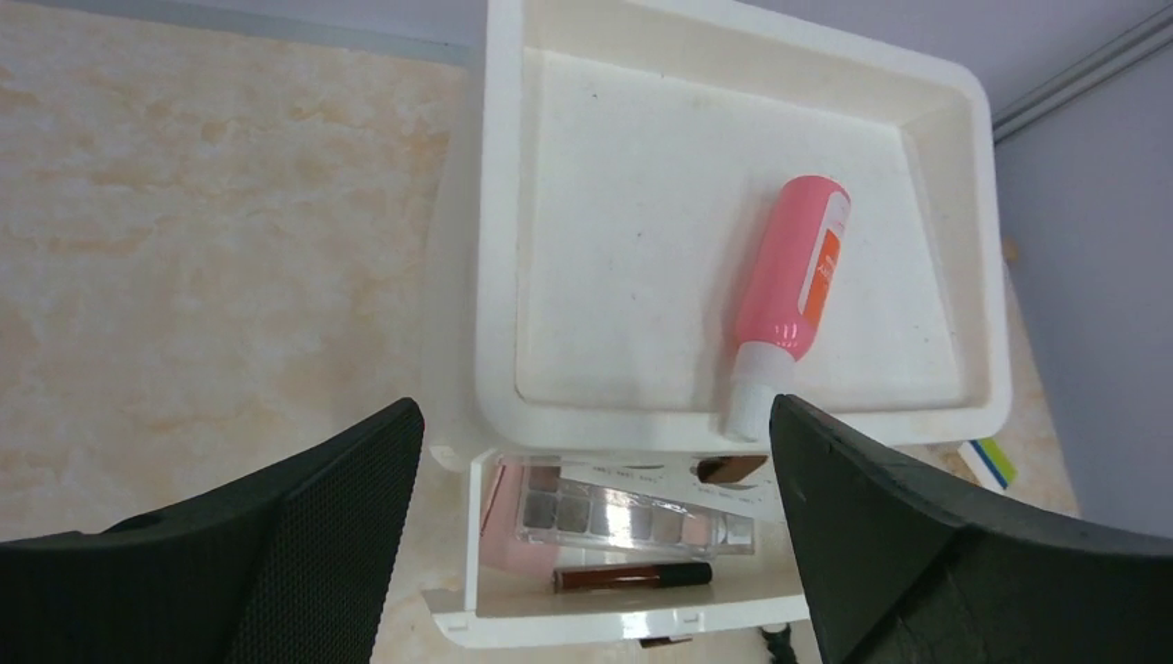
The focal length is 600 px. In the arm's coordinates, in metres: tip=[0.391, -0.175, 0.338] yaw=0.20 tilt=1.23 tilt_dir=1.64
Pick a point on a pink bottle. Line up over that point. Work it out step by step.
Pink bottle: at (783, 303)
Going straight down, the gripper lands at: (527, 449)
Error right in the picture ≈ 0.099 m
Error up in the picture ≈ 0.061 m
Picture right, in the arm's axes = (cos(yaw), sin(yaw)) = (cos(0.20), sin(0.20)) = (0.980, 0.199)
Picture up, in the arm's axes = (-sin(yaw), cos(yaw)) = (-0.199, 0.980)
Move = error right · picture right + error up · picture up = 0.099 · (0.980, 0.199) + 0.061 · (-0.199, 0.980) = (0.085, 0.079) m
Target = tip + move = (0.391, -0.175) + (0.085, 0.079) = (0.476, -0.096) m
Length of the move = √(0.085² + 0.079²) = 0.116 m
Lined up before moving (within 0.02 m)? 0.116 ≥ 0.02, so no
